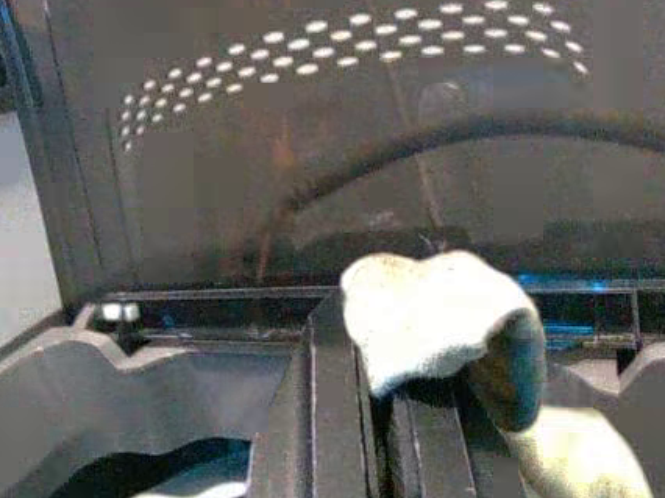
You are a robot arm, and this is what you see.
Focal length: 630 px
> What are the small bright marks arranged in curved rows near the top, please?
Whitish oval dots
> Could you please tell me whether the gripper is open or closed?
It isn't clear from this photo whether the gripper is open or closed.
> Taking depth into account, what's the distance between pixel <623, 470> and the spot near <444, 319>? No need to be exact.
Somewhere around 5 centimetres.
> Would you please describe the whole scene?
A dark, glossy panel fills the upper part of the view, with curved rows of bright oval dots and a dark arc across it. Below it are grey and black molded parts with a raised strip down the middle. A white, rounded object with a dark patch rests near the center, and another pale shape is at the lower right.
